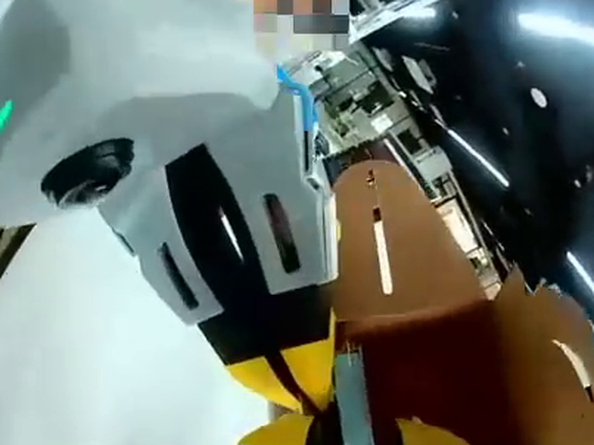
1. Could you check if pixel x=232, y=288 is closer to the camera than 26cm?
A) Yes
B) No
A
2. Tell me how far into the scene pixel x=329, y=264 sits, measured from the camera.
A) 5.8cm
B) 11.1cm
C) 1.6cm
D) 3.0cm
B
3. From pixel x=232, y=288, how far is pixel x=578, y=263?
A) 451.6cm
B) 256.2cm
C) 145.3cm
A
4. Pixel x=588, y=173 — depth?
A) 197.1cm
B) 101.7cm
A
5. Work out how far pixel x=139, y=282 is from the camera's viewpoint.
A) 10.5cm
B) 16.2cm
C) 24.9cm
C
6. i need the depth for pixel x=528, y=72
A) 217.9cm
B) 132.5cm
A
